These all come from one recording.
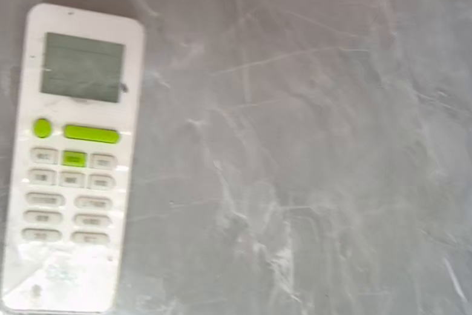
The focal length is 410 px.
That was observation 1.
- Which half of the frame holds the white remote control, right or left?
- Left.
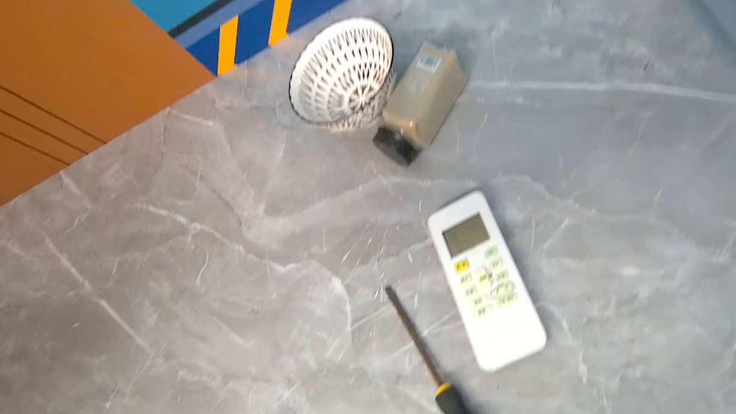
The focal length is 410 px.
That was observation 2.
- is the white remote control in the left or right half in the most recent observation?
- Right.
